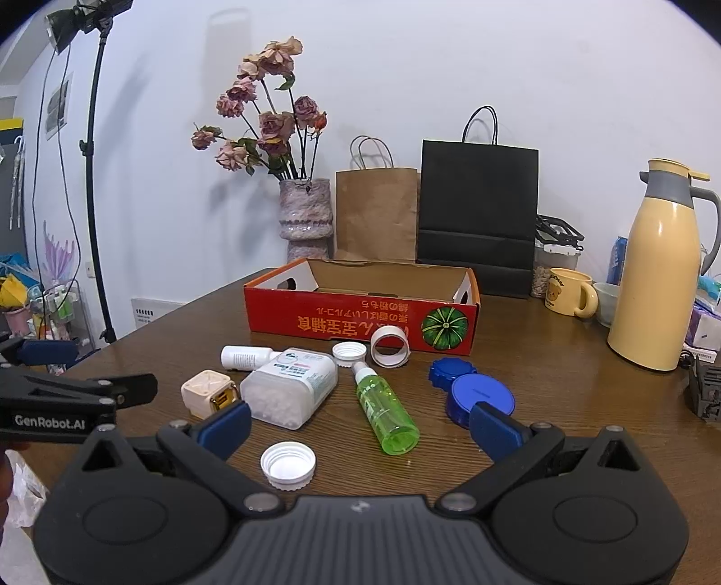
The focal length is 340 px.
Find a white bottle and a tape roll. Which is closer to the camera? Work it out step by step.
White bottle: at (286, 389), depth ~ 28.6 cm
Tape roll: at (394, 360), depth ~ 40.6 cm
Comparison: 28.6 < 40.6
Closer to the camera: white bottle
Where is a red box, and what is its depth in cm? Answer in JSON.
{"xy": [319, 299], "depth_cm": 44.7}
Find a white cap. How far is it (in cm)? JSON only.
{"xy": [289, 461], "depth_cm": 23.6}
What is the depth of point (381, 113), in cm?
72.3
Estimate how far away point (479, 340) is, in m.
0.47
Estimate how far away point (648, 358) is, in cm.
36.3
